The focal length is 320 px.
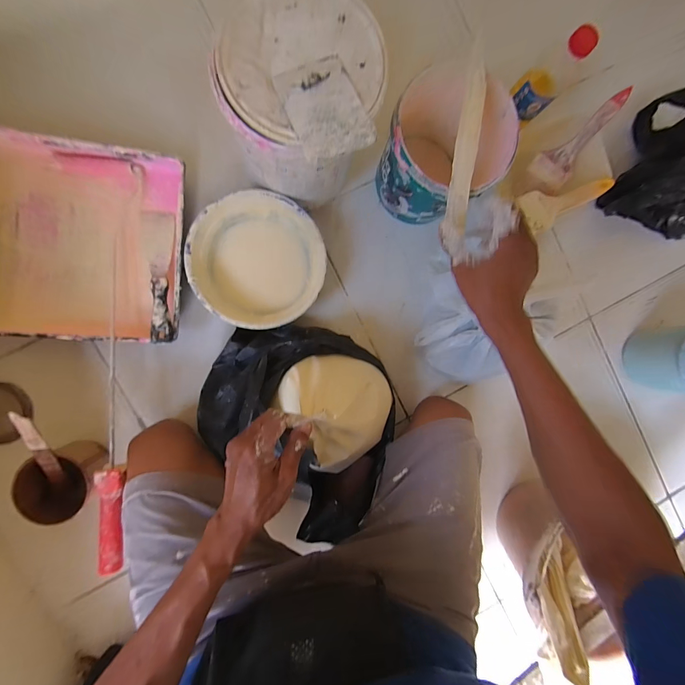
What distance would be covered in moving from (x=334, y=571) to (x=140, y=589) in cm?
22.5

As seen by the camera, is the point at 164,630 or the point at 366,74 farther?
the point at 366,74

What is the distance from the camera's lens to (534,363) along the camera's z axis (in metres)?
0.312

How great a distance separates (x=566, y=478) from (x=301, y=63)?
19.33 inches

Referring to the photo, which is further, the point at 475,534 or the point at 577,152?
the point at 577,152

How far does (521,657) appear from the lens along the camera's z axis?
0.576m

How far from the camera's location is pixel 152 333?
471 mm

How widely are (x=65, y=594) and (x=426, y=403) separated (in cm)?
69.6

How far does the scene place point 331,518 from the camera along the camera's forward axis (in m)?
0.446

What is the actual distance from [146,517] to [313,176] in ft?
1.588

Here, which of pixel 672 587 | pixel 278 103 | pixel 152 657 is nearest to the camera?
pixel 672 587

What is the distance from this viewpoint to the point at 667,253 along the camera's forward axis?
62.0cm

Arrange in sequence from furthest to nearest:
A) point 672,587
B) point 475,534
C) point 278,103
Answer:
1. point 475,534
2. point 278,103
3. point 672,587

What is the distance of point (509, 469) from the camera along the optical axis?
2.047 ft

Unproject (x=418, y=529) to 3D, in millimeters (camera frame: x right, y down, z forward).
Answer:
(96, 236, 408)

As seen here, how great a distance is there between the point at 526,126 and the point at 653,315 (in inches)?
17.85

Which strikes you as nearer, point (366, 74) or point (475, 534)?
point (366, 74)

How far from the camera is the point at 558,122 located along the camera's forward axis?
52.3cm

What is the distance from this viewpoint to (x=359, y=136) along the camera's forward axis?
0.343m

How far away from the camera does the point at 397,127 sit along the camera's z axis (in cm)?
40.7

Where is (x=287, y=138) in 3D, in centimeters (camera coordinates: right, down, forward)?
(-5.8, -21.5, 34.1)

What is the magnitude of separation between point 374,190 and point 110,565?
2.260 ft

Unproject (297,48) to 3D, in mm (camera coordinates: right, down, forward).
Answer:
(-49, -316, 348)
